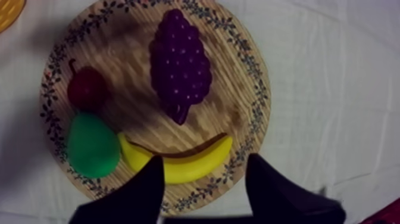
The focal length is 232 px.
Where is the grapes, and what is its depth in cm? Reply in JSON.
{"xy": [178, 62], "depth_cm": 25.4}
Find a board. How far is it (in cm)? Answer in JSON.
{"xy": [252, 114], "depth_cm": 33.4}
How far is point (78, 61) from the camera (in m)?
0.26
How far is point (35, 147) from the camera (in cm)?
26.1
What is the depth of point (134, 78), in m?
0.29
